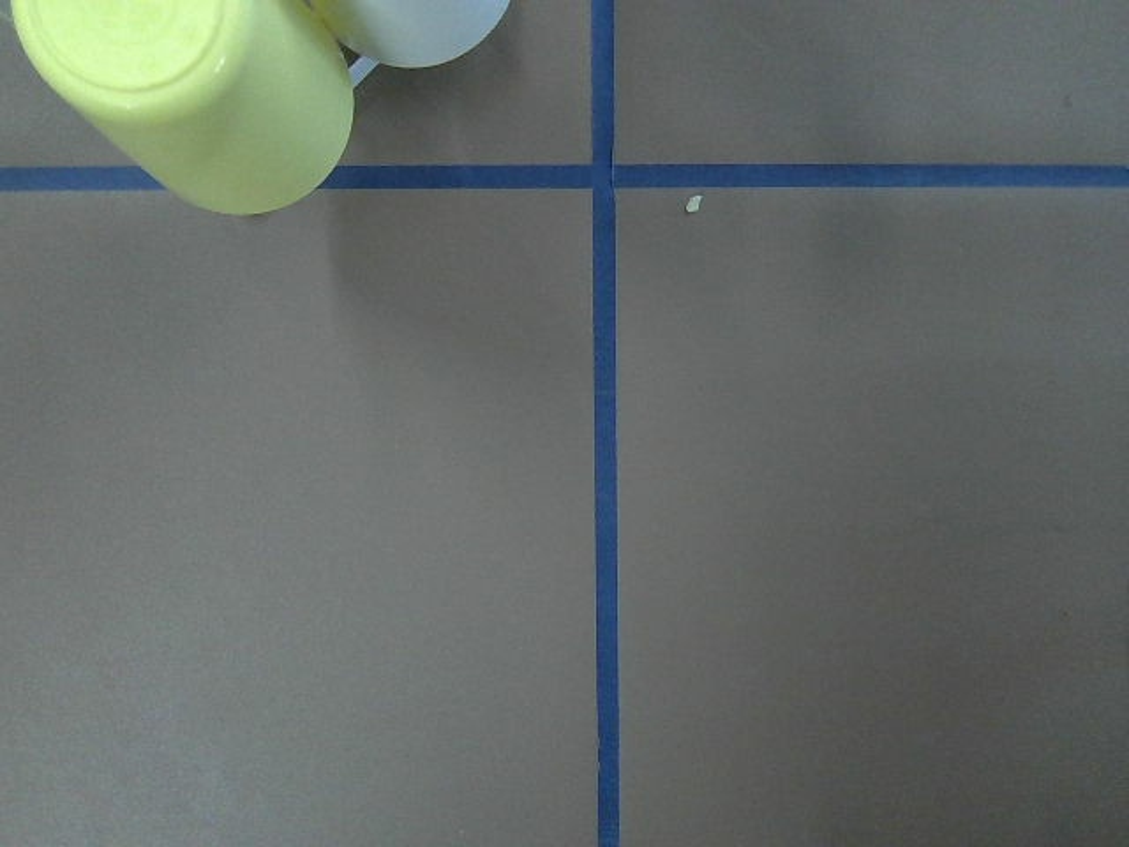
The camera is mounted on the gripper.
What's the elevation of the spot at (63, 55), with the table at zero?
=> 161 mm
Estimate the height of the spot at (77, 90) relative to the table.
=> 158 mm
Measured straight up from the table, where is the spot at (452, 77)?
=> 0 mm
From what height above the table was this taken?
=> 360 mm
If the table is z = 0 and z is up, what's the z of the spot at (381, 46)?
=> 87 mm
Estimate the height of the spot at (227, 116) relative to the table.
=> 144 mm
